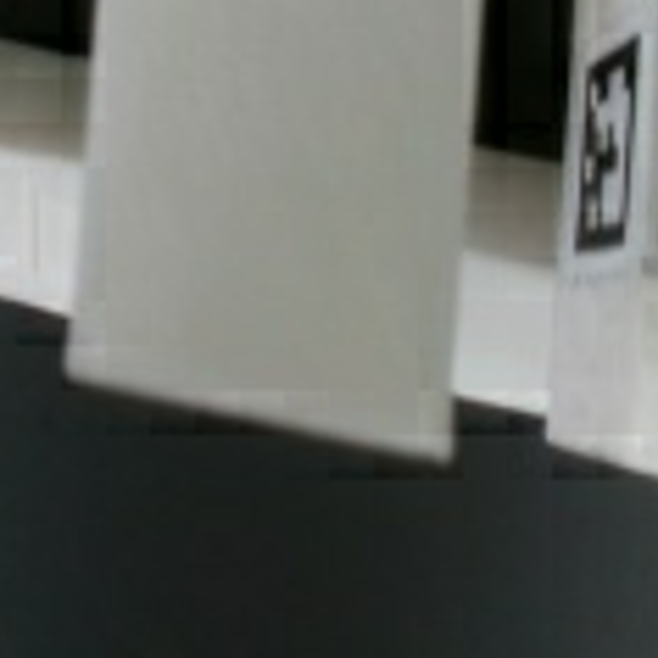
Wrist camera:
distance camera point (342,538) 237 millimetres, roughly.
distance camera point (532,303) 179 millimetres, roughly.
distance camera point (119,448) 231 millimetres, roughly.
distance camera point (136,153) 77 millimetres, roughly.
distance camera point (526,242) 181 millimetres, roughly.
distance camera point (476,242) 179 millimetres, roughly.
